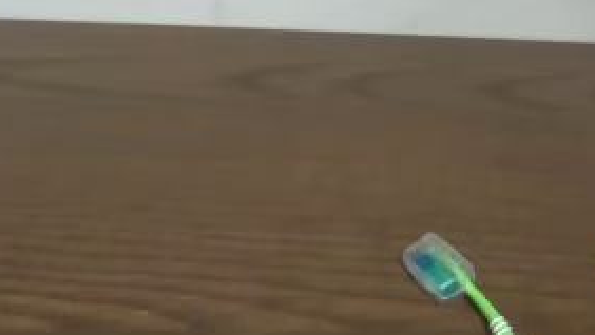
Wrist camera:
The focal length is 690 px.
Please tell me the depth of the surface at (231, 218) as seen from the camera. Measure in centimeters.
39.1 centimeters

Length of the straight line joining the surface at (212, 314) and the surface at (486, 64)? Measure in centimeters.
34.8 centimeters

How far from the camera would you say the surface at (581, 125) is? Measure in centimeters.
48.8 centimeters

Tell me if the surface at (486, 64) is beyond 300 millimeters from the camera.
yep

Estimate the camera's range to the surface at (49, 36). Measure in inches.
22.8 inches

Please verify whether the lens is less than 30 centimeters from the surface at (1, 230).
nope

